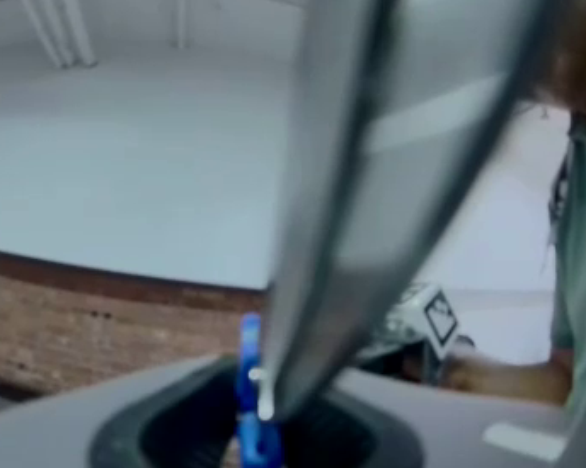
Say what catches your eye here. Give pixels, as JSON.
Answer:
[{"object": "blue handle", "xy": [251, 428]}, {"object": "steel blades", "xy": [384, 84]}]

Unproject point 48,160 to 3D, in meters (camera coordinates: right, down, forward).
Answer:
(-1.282, -0.397, 0.968)

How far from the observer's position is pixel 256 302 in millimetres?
1282

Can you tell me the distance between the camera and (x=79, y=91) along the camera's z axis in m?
1.125

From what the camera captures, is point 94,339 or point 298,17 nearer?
point 94,339

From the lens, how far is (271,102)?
155.5 centimetres

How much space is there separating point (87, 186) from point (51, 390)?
1.047 m

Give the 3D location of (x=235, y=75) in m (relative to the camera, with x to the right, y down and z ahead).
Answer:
(-0.355, -1.072, 1.532)

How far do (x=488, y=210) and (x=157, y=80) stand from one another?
2.611 meters

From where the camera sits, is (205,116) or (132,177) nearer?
(132,177)

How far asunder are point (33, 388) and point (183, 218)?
1170mm

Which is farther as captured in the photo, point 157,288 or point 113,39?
point 113,39

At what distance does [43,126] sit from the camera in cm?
99.4

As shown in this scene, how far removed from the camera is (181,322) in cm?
112.4

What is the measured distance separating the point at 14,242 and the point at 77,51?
1303 millimetres

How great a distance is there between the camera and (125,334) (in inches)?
39.85

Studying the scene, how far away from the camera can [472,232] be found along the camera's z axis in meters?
1.759

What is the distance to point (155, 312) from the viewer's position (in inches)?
43.14
